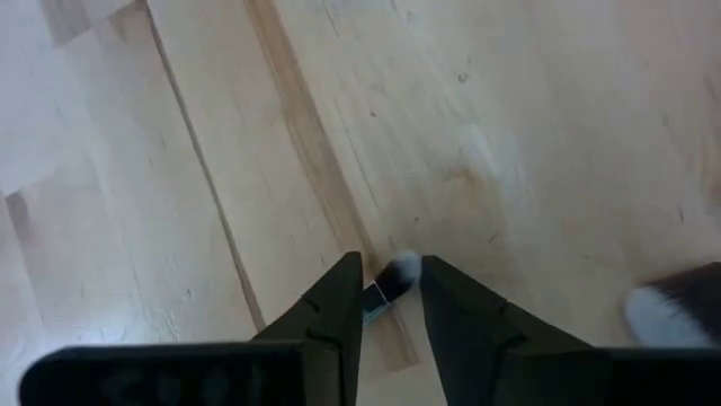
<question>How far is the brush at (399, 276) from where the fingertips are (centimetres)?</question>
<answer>0.3 centimetres.</answer>
